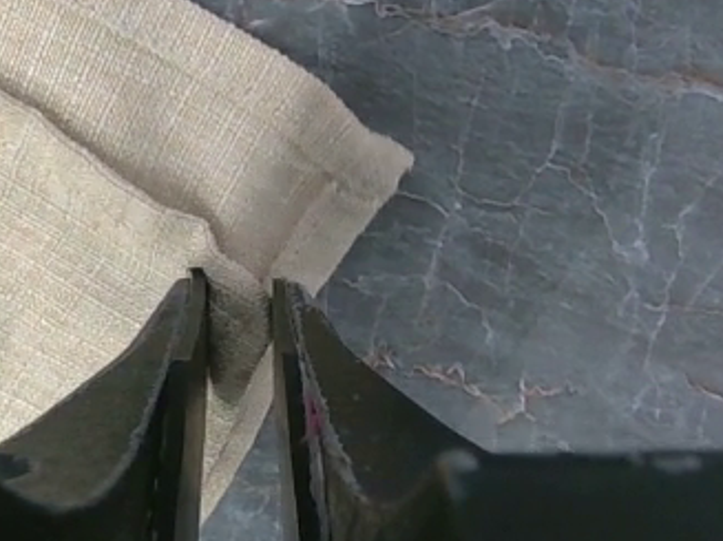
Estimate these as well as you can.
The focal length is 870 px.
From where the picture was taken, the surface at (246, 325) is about 15.4 centimetres away.
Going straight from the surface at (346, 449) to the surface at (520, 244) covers 9.0 centimetres.
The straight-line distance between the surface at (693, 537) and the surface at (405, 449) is 4.7 centimetres.
